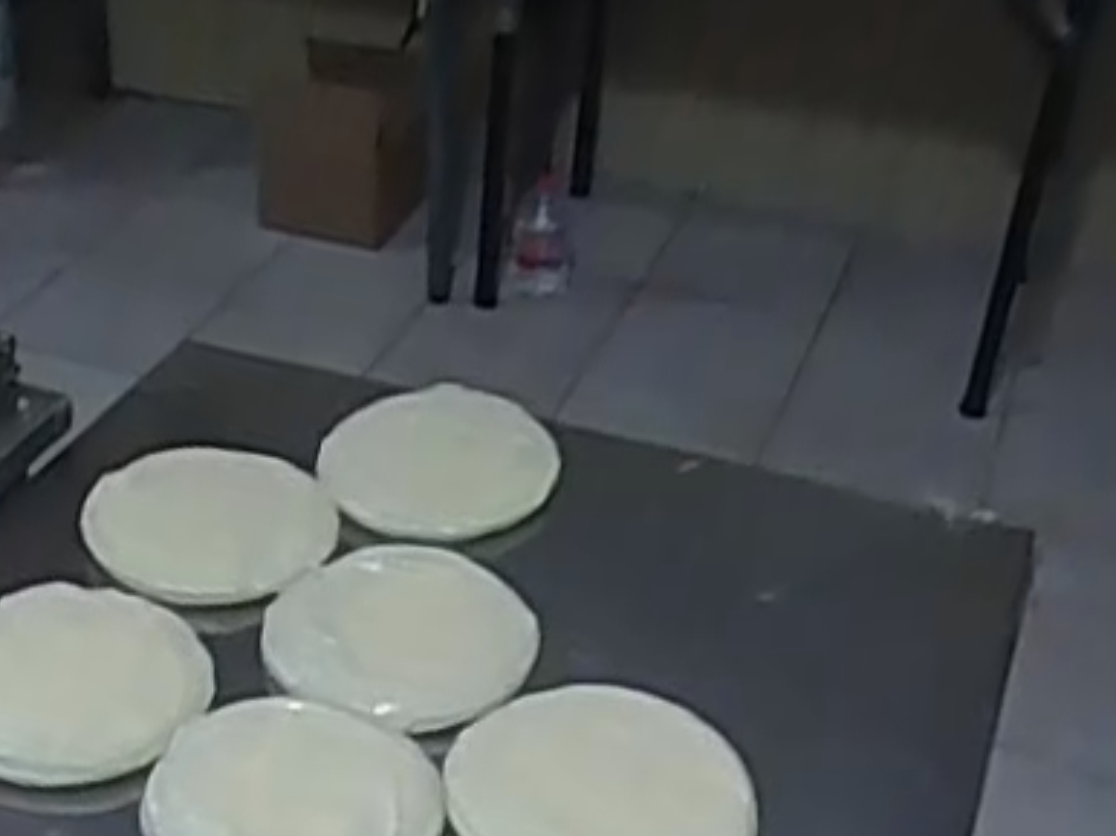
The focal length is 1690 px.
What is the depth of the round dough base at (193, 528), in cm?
104.0
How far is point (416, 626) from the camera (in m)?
0.946
